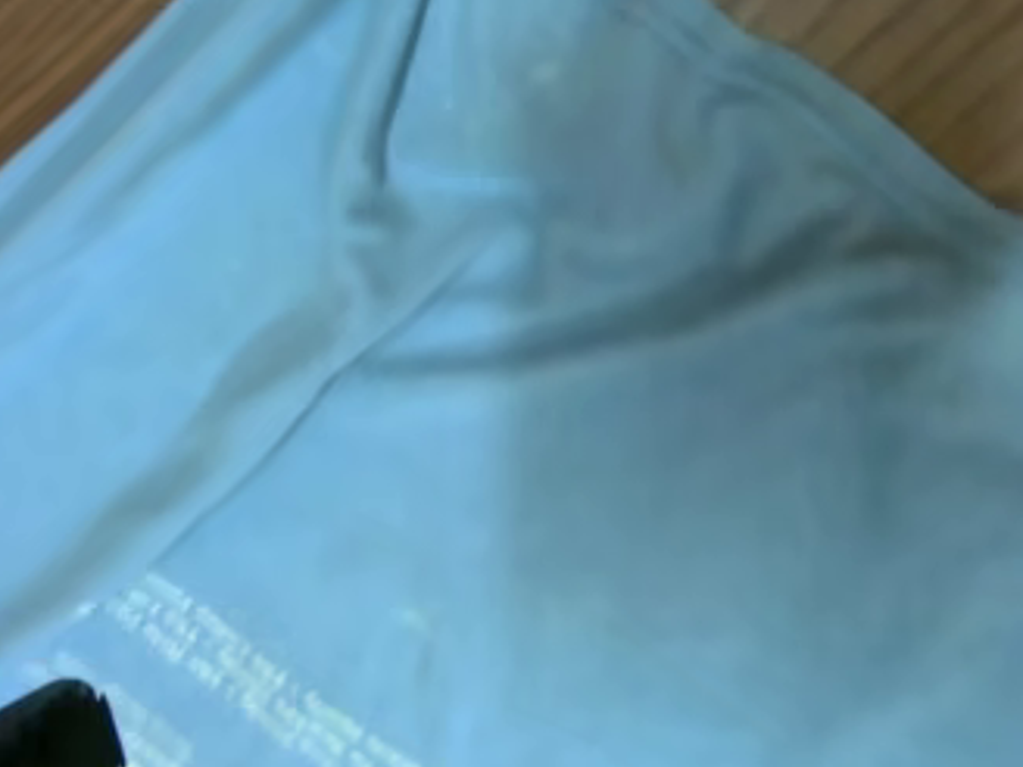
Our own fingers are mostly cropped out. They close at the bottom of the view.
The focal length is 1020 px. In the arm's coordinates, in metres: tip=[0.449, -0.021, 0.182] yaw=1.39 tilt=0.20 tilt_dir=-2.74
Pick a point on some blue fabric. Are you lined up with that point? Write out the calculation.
Blue fabric: at (591, 481)
Going straight down, the gripper lands at: (666, 317)
Offset right in the picture ≈ -0.021 m
Offset up in the picture ≈ -0.048 m
Picture right, in the arm's axes = (cos(yaw), sin(yaw)) = (cos(1.39), sin(1.39)) = (0.180, 0.984)
Picture up, in the arm's axes = (-sin(yaw), cos(yaw)) = (-0.984, 0.180)
Move = offset right × picture right + offset up × picture up = -0.021 × (0.180, 0.984) + (-0.048) × (-0.984, 0.180) = (0.043, -0.029) m
Goal = tip + move = (0.449, -0.021) + (0.043, -0.029) = (0.492, -0.050) m
Distance to move = √(0.043² + (-0.029)²) = 0.052 m
Lined up (within 0.02 m)? 0.052 ≥ 0.02, so no
